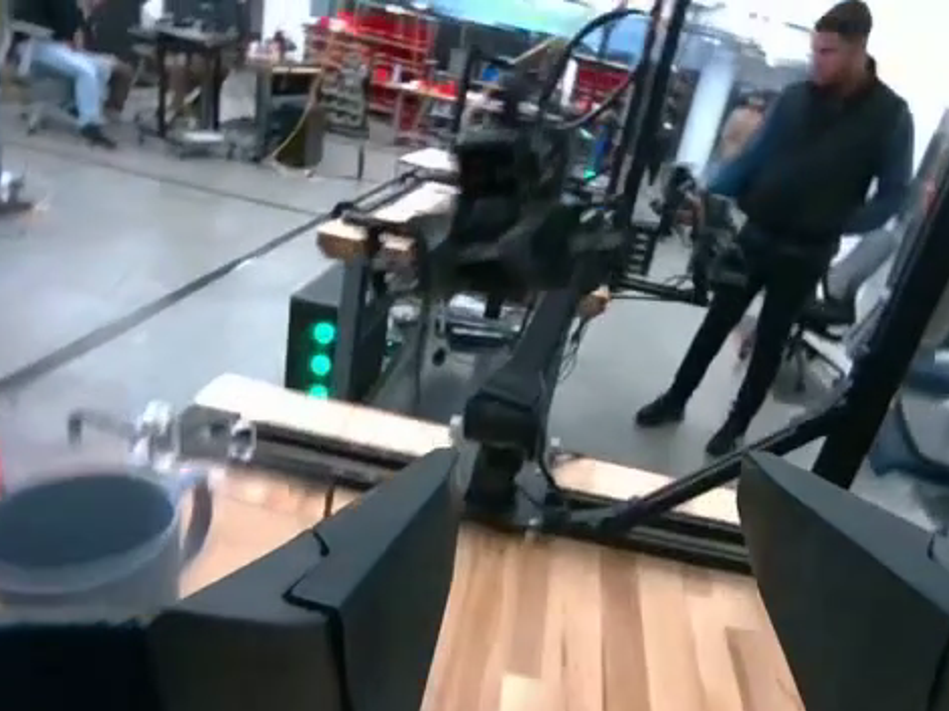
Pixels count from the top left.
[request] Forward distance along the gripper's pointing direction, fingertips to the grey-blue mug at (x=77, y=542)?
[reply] 18.9 centimetres from the fingertips.
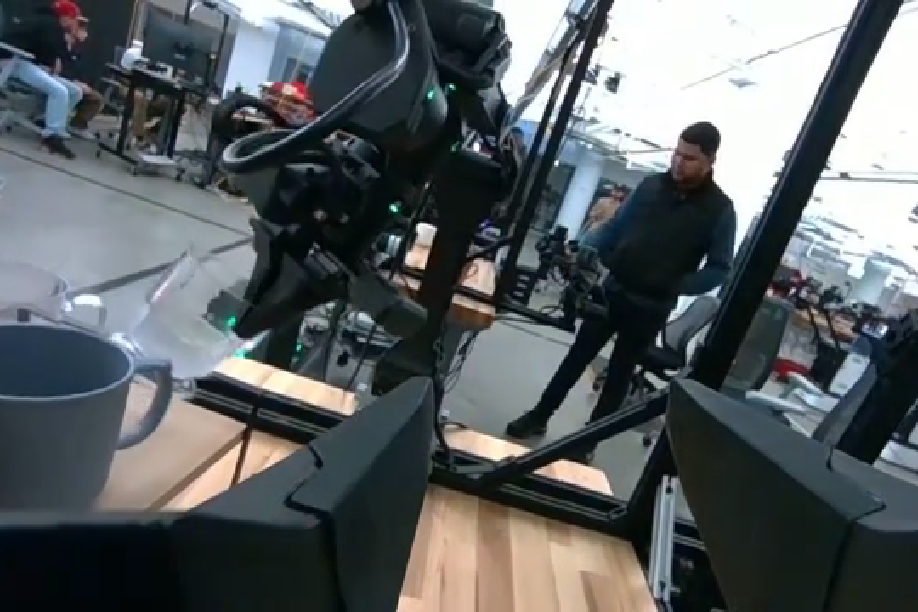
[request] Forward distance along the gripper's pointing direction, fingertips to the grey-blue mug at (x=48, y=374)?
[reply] 18.7 centimetres from the fingertips.
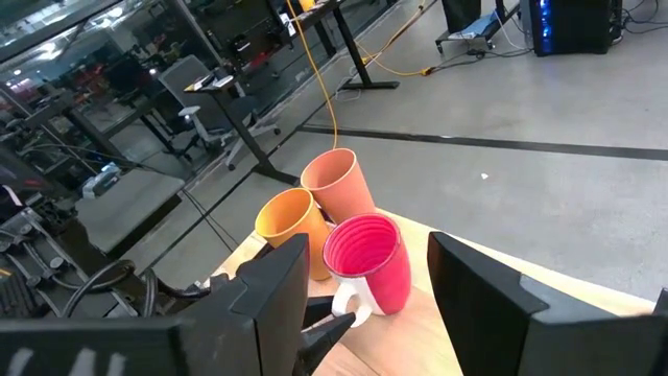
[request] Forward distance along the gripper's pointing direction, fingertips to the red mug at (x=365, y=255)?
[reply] 21.4 centimetres from the fingertips.
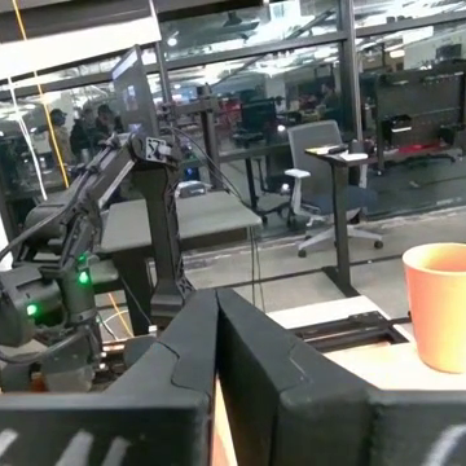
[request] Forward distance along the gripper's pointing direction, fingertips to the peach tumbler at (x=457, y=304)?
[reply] 27.4 centimetres from the fingertips.
